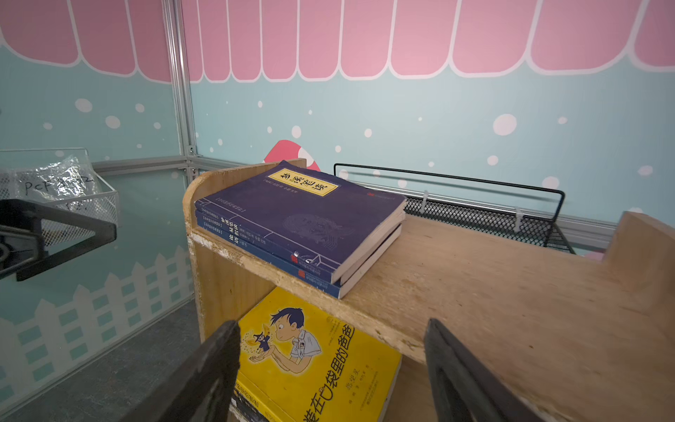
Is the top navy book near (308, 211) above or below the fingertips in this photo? above
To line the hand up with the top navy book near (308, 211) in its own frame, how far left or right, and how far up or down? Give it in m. left: 0.020 metres, down: 0.021 metres
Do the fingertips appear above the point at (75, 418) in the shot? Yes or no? yes
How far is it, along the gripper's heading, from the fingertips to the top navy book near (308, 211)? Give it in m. approximately 0.135 metres
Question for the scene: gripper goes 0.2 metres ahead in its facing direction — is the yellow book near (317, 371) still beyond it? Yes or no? no
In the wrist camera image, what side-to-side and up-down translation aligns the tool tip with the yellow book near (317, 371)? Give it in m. left: 0.014 metres, down: 0.206 metres
